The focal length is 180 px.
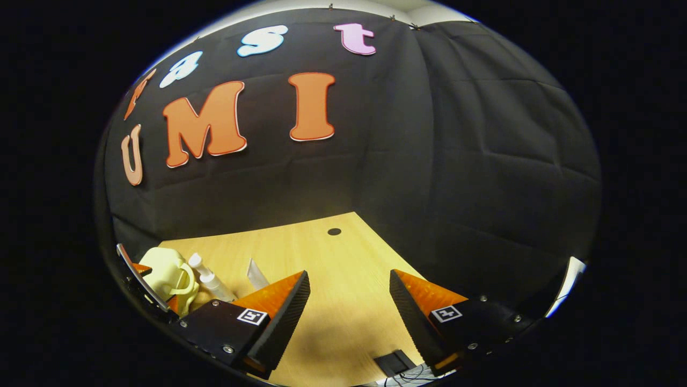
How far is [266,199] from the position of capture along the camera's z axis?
0.63m

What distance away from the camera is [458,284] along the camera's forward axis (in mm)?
588

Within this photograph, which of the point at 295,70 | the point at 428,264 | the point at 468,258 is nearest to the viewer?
the point at 295,70

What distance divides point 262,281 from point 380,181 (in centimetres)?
66.0

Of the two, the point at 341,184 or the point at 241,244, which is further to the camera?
the point at 341,184

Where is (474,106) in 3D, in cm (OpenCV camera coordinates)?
(46.7, -37.3, 40.0)

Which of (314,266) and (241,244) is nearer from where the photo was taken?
(314,266)

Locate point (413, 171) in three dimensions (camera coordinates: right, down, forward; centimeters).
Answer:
(28.8, -12.8, 67.7)

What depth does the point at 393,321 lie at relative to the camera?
0.878ft

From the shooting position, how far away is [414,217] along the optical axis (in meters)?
0.74

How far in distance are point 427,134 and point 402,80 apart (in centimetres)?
30.2

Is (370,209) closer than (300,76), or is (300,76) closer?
(300,76)

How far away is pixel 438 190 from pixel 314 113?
1.936 ft

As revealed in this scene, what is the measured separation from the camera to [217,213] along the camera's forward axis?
57.1 centimetres

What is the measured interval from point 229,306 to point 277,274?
428 millimetres

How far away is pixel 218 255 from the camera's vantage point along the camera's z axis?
0.49 meters

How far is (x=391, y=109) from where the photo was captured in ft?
2.07

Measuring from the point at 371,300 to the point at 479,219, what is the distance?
0.51m

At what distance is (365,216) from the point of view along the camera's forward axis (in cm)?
85.3

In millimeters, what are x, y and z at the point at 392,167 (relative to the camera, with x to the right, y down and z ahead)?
(209, -151, 718)

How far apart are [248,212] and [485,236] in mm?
942

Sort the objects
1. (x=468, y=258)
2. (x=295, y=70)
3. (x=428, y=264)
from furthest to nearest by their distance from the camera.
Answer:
(x=428, y=264)
(x=468, y=258)
(x=295, y=70)

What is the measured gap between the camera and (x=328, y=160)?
2.150ft
